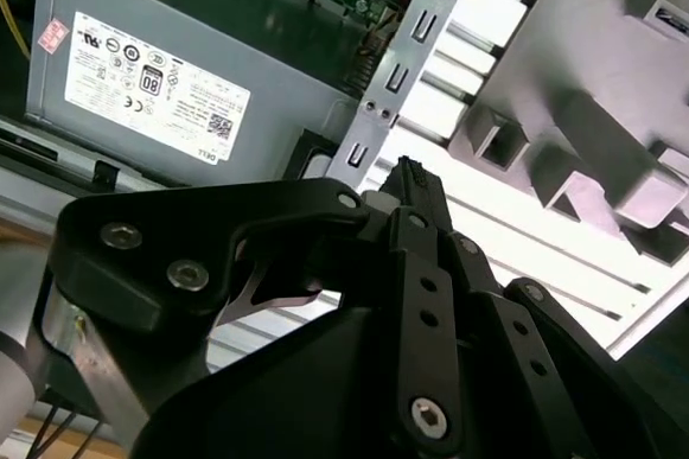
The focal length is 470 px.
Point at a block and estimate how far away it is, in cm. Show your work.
Position in the image: (644, 191)
Edge pixels: (595, 180), (634, 138)
Size in pixels = sqrt((634 - 595)**2 + (180 - 138)**2) = 57 px
Physical size ~ 3.1 cm
Depth = focal length * physical size / size in pixels = 470 * 3.1 / 57 = 25.6 cm
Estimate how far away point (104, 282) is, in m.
0.07
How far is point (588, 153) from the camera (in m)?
0.30
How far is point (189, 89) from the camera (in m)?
0.21
